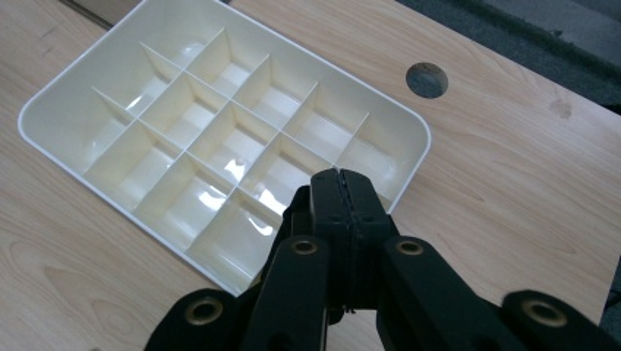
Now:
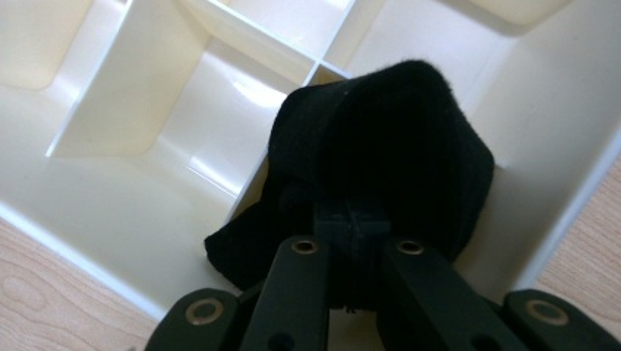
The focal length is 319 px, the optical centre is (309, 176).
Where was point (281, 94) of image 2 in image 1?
[273, 229]
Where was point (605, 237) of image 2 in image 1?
hidden
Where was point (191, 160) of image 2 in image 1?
[227, 256]
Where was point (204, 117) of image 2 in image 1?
[236, 236]
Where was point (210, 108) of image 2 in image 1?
[239, 232]
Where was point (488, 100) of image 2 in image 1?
hidden
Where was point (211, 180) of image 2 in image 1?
[235, 266]
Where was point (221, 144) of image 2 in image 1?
[243, 249]
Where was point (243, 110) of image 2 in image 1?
[255, 234]
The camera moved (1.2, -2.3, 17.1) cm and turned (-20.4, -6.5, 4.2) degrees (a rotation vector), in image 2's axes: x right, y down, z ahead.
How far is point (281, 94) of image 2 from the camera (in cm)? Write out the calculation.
In image 1: (273, 229)
Lens distortion: small
With the camera's turn undone = (273, 229) rotated by (20.4, 6.5, -4.2) degrees = (309, 115)
Shift in x = 309 − 281 = 28 px
Pixels from centre = 309 − 309 = 0 px
Depth = (focal length × move right − pixels from centre × move ahead) / shift = (319 × 1.2 − 0 × 17.1) / 28 = (382.8 − 0) / 28 = 382.8 / 28 = 13.7 cm
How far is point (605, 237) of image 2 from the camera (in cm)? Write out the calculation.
In image 1: hidden, so can't triangulate
Depth by eye ≈ 12.7 cm
